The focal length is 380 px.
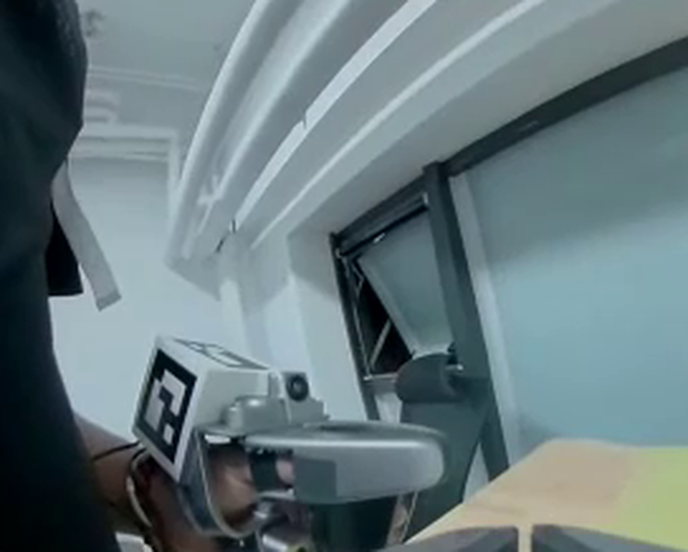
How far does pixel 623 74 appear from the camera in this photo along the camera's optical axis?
89.6 centimetres

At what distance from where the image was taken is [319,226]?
225.4 cm

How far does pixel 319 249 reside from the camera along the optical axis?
2.347 m

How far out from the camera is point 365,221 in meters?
2.098

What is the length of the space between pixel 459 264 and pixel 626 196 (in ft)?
2.315

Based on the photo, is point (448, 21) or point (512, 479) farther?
point (448, 21)

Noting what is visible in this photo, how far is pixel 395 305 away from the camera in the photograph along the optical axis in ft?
7.163

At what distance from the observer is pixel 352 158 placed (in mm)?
1667

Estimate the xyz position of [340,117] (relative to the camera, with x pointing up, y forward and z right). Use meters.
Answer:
(0.636, 1.599, -0.042)

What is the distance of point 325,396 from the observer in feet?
6.887

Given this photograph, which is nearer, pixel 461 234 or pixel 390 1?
pixel 390 1

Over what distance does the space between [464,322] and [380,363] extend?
2.942 ft

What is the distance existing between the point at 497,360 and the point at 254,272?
6.225 feet

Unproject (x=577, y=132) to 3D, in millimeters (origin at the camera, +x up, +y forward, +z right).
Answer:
(512, 1084, 724)

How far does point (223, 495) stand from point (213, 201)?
2.198 meters

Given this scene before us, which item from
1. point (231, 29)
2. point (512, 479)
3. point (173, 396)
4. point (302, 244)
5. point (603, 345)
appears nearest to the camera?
point (173, 396)

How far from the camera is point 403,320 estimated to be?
2.152m

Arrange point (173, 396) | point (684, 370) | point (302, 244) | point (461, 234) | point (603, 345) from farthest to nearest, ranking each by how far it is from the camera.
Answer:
point (302, 244) → point (461, 234) → point (603, 345) → point (684, 370) → point (173, 396)

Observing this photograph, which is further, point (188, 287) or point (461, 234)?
point (188, 287)

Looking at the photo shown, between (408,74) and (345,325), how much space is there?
1396 millimetres

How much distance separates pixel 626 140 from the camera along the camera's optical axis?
933mm

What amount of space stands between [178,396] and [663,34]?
1271 mm

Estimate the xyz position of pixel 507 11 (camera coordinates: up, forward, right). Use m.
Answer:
(0.800, 0.970, 0.397)
